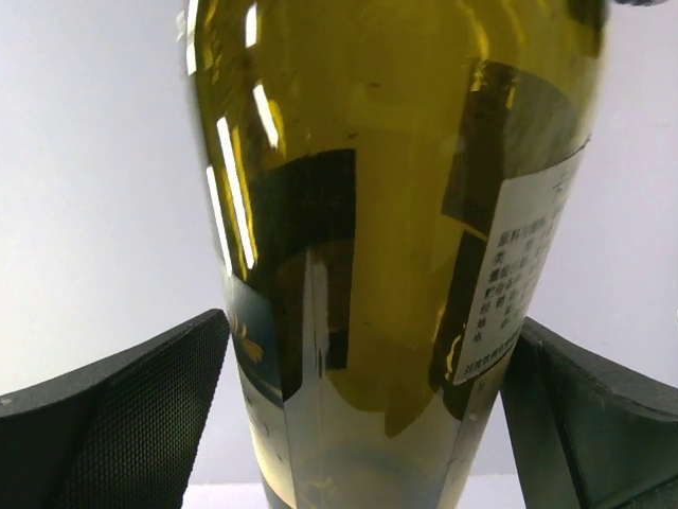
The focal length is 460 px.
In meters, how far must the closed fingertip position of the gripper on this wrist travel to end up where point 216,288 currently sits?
0.585

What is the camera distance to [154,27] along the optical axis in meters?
0.618

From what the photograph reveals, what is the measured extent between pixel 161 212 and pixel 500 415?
0.595m

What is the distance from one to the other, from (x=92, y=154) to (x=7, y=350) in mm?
375

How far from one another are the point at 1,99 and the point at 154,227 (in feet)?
0.871

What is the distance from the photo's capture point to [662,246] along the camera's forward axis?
1.935 ft

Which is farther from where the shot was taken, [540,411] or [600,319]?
[600,319]

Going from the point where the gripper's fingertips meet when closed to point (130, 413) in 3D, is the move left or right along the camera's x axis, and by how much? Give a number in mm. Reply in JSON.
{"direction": "left", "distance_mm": 48}

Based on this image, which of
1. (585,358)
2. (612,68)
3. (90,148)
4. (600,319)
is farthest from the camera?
(90,148)

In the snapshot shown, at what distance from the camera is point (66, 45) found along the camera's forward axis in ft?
2.112

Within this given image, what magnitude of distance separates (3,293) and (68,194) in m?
0.211

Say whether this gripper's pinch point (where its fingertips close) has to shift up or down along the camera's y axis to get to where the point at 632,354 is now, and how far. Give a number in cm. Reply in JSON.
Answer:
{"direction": "down", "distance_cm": 12.6}

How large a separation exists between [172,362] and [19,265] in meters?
0.780

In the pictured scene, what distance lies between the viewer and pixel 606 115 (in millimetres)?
568

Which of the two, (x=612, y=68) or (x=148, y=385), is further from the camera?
(x=612, y=68)

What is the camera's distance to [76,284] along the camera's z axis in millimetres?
741

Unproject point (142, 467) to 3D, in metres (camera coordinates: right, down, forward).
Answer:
(-0.041, 0.045, 0.099)

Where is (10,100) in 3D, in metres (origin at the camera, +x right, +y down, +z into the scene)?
(-0.454, -0.214, 0.677)

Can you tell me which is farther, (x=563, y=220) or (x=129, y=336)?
(x=129, y=336)

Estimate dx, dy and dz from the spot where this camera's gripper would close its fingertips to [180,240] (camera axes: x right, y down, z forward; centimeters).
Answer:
(-23.5, -4.1, 54.2)

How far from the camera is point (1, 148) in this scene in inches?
27.52

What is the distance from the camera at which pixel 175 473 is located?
11.4 cm

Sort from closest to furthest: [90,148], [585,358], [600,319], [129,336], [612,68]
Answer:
[585,358] < [612,68] < [600,319] < [90,148] < [129,336]

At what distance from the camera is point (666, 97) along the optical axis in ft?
1.799

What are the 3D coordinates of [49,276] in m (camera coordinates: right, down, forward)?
(-0.445, 0.034, 0.745)

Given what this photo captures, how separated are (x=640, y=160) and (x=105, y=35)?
0.726 meters

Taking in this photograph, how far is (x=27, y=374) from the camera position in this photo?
80.3cm
